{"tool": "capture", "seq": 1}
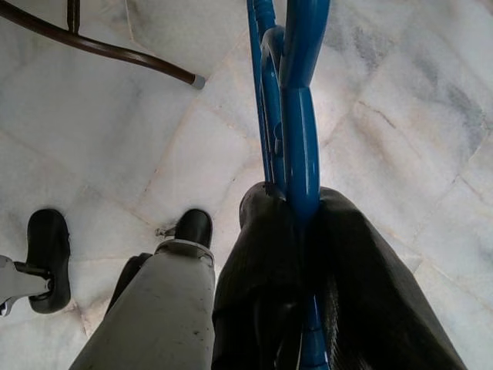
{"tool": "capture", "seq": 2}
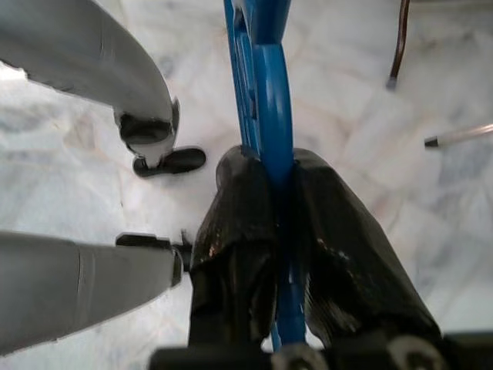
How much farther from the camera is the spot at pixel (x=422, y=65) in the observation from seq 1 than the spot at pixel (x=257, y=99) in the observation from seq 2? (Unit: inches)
23.8 in

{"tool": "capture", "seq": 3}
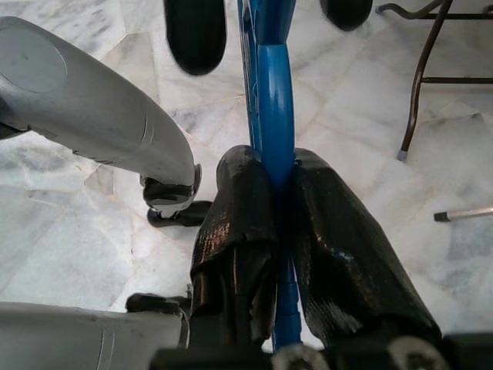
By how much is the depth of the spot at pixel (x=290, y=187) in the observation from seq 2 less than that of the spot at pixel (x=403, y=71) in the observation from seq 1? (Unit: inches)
23.7 in

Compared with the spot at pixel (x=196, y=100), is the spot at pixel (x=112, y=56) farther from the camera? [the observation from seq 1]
no

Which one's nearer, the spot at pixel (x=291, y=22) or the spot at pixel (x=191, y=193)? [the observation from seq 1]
the spot at pixel (x=291, y=22)

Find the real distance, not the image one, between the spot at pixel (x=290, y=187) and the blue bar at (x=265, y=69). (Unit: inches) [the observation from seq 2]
about 1.1 in

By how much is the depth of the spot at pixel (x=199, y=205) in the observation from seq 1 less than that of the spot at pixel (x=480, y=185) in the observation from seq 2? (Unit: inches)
7.0 in

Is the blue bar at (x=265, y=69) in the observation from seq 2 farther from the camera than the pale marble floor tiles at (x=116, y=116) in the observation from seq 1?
no

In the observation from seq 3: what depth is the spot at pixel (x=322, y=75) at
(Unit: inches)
about 44.5 in

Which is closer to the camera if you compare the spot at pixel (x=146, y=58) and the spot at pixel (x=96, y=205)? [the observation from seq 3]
the spot at pixel (x=96, y=205)

